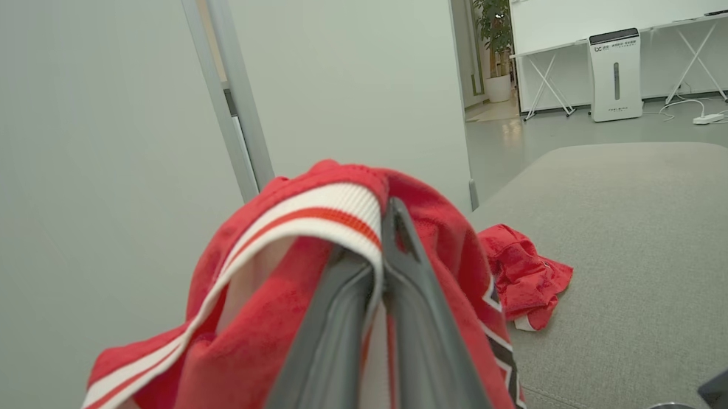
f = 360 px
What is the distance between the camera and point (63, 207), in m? 0.499 m
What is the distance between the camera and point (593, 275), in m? 0.517 m
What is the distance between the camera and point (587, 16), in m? 3.138 m
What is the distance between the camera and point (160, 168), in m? 0.598 m
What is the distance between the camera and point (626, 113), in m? 2.991 m
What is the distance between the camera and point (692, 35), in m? 2.744 m
